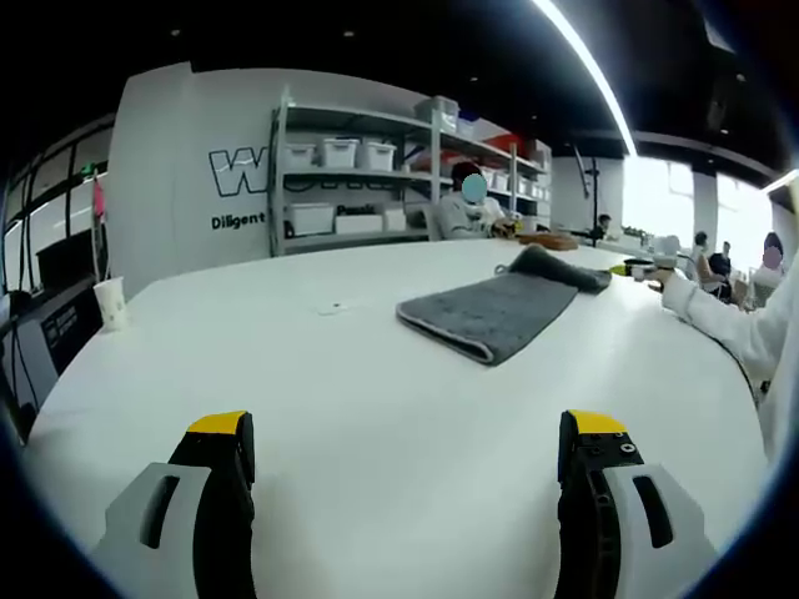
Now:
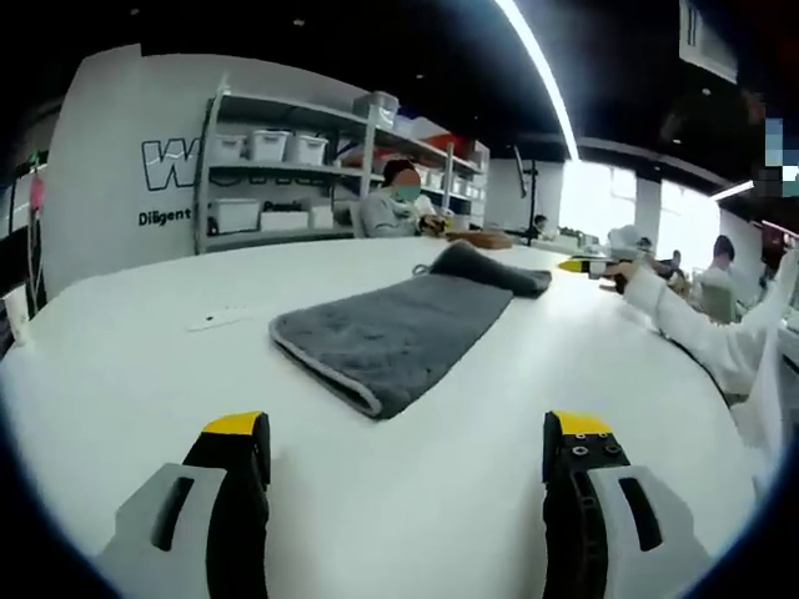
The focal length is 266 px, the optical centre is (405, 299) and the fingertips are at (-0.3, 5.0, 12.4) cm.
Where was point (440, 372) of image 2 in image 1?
[526, 340]
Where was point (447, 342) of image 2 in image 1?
[529, 322]
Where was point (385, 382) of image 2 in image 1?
[494, 343]
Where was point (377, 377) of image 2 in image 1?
[488, 339]
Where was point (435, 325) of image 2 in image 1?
[518, 310]
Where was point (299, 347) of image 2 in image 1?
[427, 322]
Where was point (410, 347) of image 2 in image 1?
[502, 324]
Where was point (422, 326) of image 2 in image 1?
[509, 311]
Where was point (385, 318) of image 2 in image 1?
[481, 305]
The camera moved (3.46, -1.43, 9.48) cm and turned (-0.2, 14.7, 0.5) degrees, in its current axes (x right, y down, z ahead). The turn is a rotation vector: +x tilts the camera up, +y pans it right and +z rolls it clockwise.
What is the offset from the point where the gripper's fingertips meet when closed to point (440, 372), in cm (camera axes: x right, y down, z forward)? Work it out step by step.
Same point in image 1: (526, 340)
Lens distortion: small
Without the rotation = (526, 340) rotated by (0.2, -14.7, -0.5) degrees = (451, 335)
Shift in y = 335 - 372 = -37 px
Pixels from centre = 335 - 299 = 36 px
Depth = (focal length * move down - pixels from centre * move ahead) / shift = (266 * (-1.43) - 36 * 9.48) / (-37) = (-380.38 - 341.28) / (-37) = -721.66 / (-37) = 19.5 cm
Right of the camera ~ 2.7 cm
Down from the camera ~ 5.6 cm
Offset = (right, down, depth) - fingertips = (2.7, 5.6, 19.5) - (-0.3, 5.0, 12.4) = (3.0, 0.6, 7.1) cm
Between the fingers? no
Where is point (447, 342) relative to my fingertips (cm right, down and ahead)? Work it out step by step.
Same point in image 1: (529, 322)
Lens distortion: small
Without the rotation = (529, 322) rotated by (0.2, -14.7, -0.5) degrees = (453, 319)
Shift in y = 319 - 342 = -23 px
Pixels from centre = 319 - 299 = 20 px
Depth = (focal length * move down - pixels from centre * move ahead) / shift = (266 * (-1.43) - 20 * 9.48) / (-23) = (-380.38 - 189.6) / (-23) = -569.98 / (-23) = 24.8 cm
Right of the camera = (x - centre x) * depth / focal length = (447 - 405) * 24.8 / 266 = 3.9 cm
Down from the camera = (y - centre y) * depth / focal length = (342 - 299) * 24.8 / 266 = 4.0 cm
Offset = (right, down, depth) - fingertips = (3.9, 4.0, 24.8) - (-0.3, 5.0, 12.4) = (4.2, -1.0, 12.4) cm
Between the fingers? no
